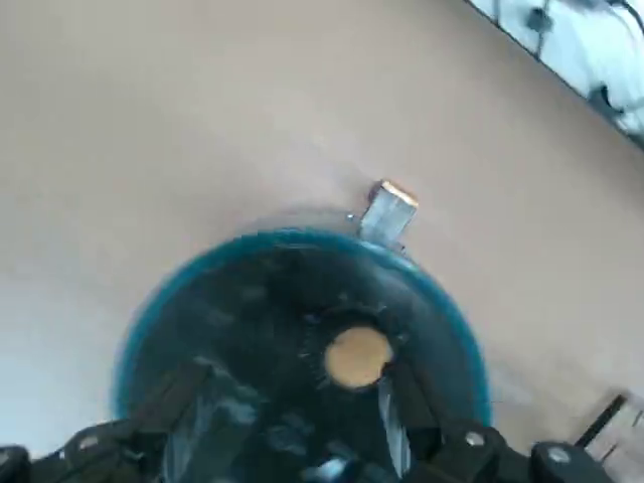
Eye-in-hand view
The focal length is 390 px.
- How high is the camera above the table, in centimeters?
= 46.3
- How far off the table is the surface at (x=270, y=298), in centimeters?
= 26.2
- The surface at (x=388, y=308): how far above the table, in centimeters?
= 26.2
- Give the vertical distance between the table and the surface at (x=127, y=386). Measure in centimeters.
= 26.2
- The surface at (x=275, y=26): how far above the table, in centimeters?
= 0.0
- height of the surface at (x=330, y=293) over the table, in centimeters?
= 26.2
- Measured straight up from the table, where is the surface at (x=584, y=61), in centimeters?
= 0.0
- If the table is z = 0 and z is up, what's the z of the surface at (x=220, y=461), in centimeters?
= 26.2
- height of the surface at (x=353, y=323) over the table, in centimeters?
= 27.7
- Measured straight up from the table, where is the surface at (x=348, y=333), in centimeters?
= 28.1
